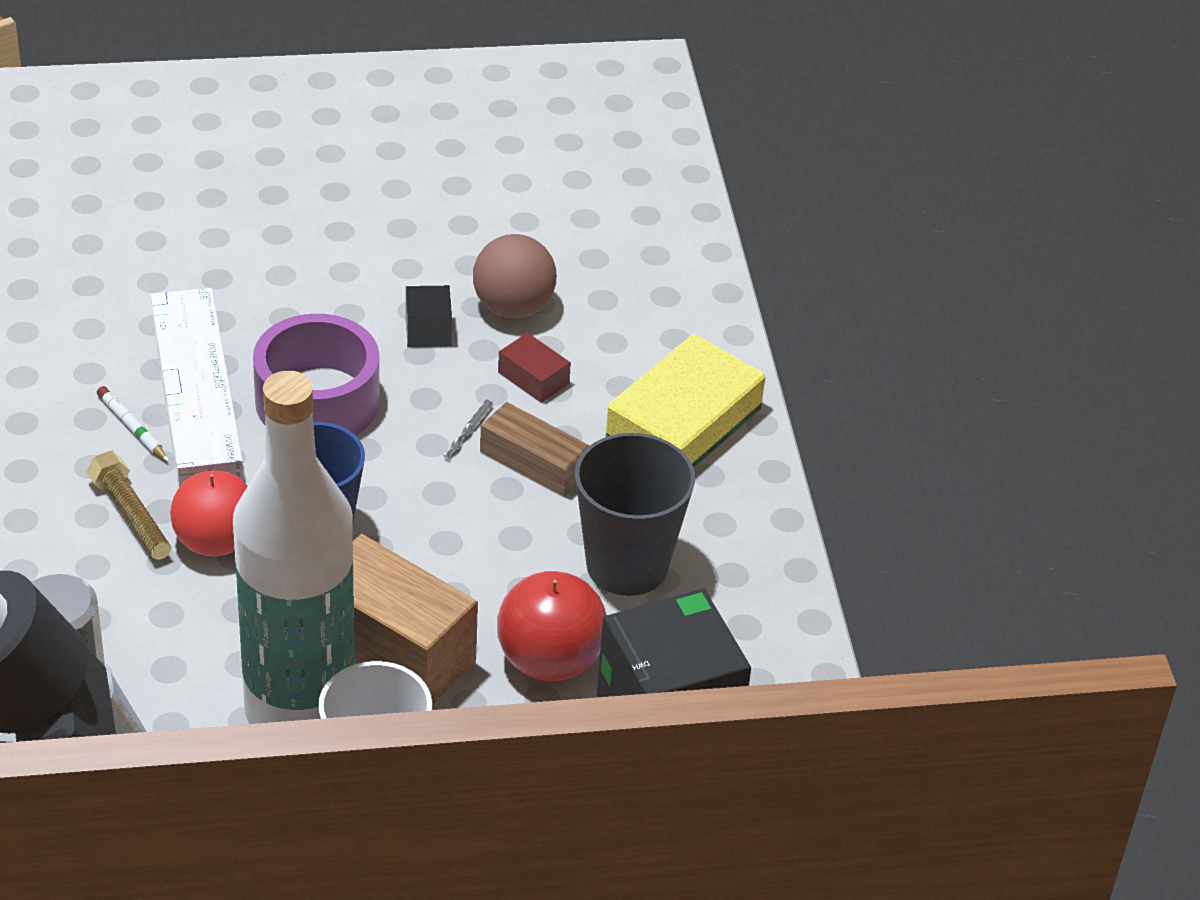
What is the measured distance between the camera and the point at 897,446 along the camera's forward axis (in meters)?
3.227

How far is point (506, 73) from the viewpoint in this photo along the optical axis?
2.384m

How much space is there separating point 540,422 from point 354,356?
16.1 centimetres

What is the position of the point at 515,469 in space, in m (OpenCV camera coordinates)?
(-0.063, 0.015, 2.033)

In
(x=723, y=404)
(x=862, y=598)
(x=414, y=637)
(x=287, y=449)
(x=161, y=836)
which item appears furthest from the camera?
(x=862, y=598)

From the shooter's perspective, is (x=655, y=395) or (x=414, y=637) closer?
(x=414, y=637)

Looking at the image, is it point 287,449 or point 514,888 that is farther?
point 287,449

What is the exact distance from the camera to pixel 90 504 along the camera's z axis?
198.8cm

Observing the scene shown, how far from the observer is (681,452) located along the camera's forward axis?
1.925 m

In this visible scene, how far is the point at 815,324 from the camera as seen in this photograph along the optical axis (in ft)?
11.068

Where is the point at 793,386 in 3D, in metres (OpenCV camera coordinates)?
(0.235, -0.077, 3.291)

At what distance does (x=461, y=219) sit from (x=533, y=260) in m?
0.146

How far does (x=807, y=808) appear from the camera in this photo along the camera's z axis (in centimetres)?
132.7

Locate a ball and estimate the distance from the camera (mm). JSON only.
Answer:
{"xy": [514, 276], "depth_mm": 2109}

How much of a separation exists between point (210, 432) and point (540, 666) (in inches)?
12.80

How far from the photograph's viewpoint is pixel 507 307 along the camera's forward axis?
2122mm

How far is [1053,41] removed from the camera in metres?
3.826

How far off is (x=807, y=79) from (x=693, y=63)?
6.26 inches
